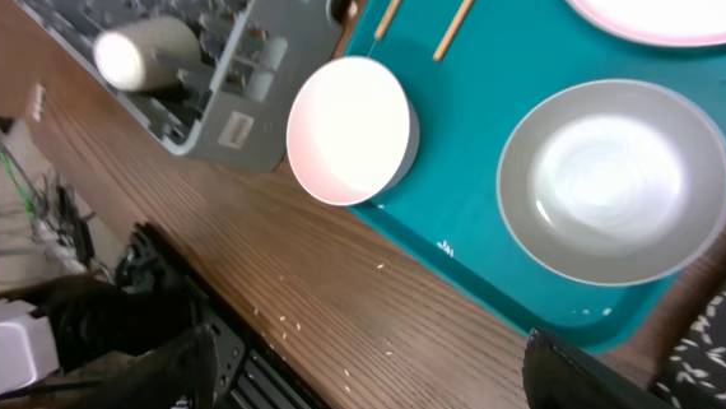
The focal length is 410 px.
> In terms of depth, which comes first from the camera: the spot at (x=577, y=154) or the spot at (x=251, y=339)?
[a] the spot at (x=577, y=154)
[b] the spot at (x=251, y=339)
a
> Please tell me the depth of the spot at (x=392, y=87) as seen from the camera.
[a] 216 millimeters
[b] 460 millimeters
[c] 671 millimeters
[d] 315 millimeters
d
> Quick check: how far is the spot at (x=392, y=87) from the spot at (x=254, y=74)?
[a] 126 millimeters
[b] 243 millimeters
a
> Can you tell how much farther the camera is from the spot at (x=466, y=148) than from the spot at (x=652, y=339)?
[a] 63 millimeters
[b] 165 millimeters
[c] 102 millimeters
a
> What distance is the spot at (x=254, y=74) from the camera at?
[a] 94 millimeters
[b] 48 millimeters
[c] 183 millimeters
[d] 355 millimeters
d
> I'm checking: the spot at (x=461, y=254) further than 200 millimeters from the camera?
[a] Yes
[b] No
a
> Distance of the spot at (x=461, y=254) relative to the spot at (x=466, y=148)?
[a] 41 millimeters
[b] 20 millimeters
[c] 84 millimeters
c
